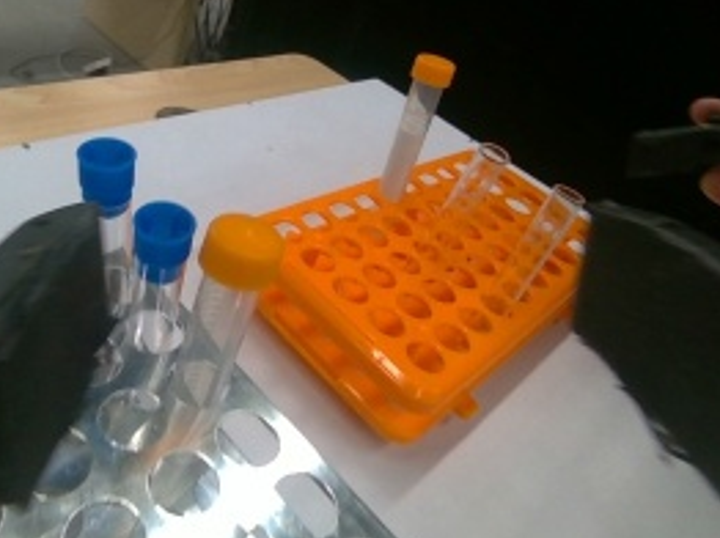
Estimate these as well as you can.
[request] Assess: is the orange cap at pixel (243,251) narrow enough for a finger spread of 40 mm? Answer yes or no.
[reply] Yes
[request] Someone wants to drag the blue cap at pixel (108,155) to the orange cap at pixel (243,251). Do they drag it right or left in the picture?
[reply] Right
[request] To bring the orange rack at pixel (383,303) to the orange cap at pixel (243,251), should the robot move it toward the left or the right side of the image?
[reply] Left
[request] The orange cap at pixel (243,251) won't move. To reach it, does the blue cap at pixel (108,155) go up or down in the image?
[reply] Down
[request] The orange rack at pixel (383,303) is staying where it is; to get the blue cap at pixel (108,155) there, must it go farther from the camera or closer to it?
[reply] Farther
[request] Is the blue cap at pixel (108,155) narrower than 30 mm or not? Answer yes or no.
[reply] Yes
